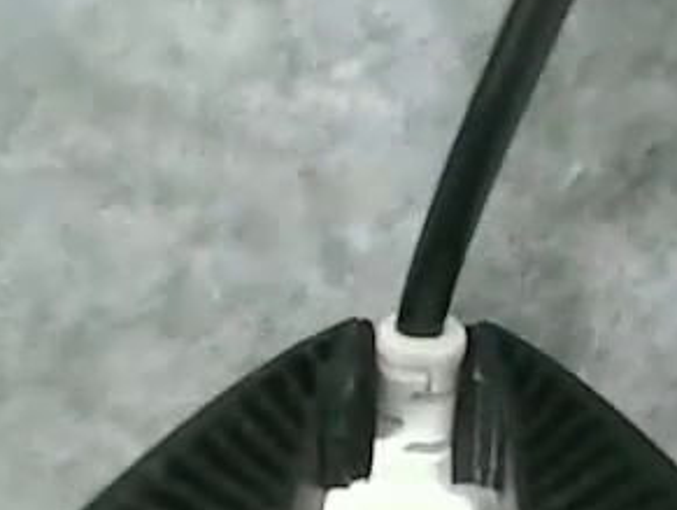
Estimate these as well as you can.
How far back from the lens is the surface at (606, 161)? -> 134 mm
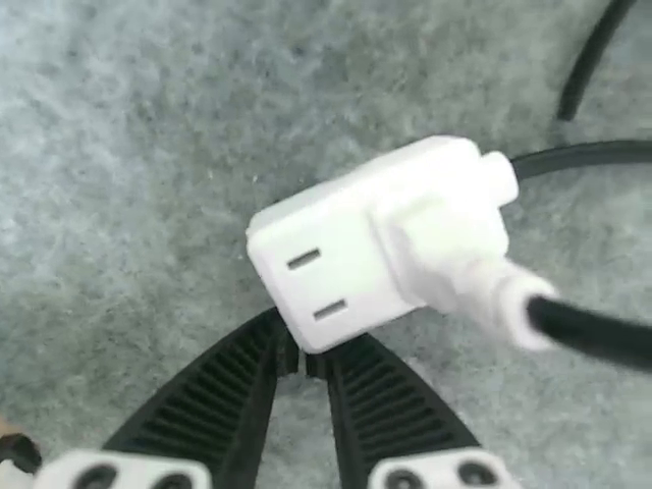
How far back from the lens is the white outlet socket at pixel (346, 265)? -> 88 mm
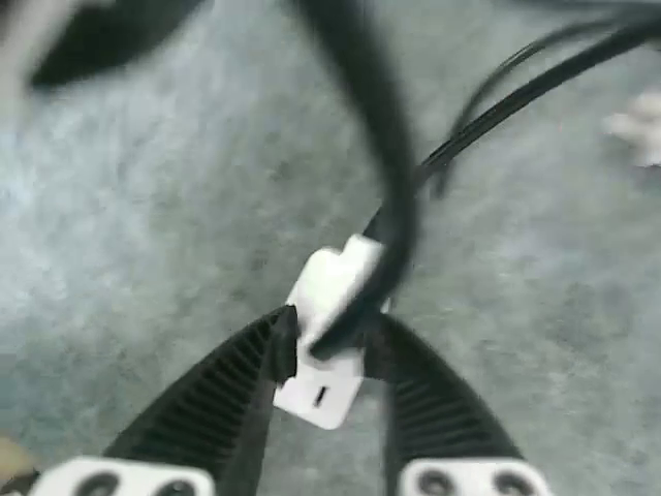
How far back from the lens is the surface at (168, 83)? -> 145 mm
